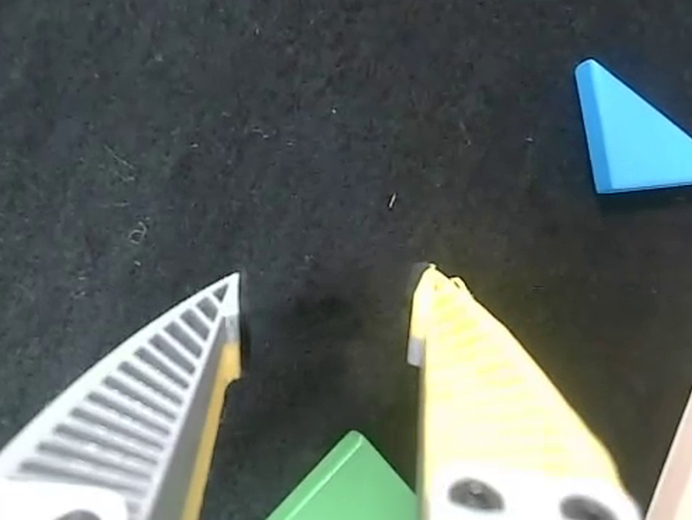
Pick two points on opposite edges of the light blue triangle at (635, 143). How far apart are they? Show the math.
Physical span ≈ 2.6 cm
Edges: (596, 193), (661, 112)
Apparent span = √((661 − 596)² + (193 − 112)²) = 104 px
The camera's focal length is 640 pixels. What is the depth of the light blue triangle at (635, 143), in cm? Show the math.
Distance = focal length × physical span ÷ apparent span = 640 × 2.6 ÷ 104 = 16.0 cm
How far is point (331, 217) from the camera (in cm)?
16.0
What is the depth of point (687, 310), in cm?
16.5
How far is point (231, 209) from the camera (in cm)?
15.8
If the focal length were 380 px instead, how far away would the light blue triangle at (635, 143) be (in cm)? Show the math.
Distance = focal length × physical span ÷ apparent span = 380 × 2.6 ÷ 104 = 9.5 cm
